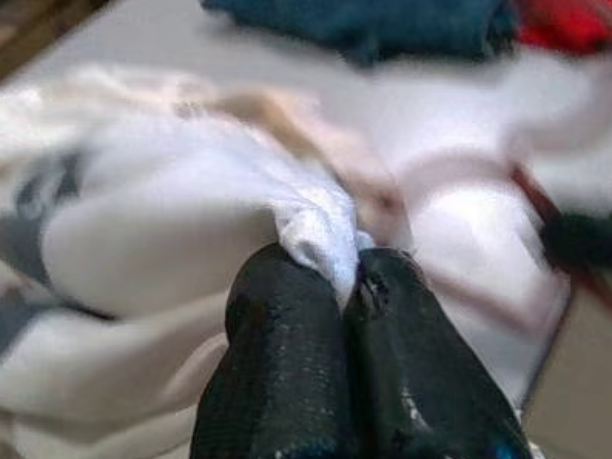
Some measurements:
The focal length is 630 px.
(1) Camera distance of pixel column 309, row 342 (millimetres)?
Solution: Maybe 66 millimetres.
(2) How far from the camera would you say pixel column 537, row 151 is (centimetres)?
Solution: About 40.5 centimetres from the camera.
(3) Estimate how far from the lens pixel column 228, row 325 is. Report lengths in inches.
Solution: About 3.1 inches from the camera.
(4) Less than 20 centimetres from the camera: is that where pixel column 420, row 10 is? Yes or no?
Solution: No
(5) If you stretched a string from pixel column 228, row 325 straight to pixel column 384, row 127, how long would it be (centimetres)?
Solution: approx 40.4 centimetres
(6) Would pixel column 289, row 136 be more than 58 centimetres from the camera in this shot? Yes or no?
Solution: No
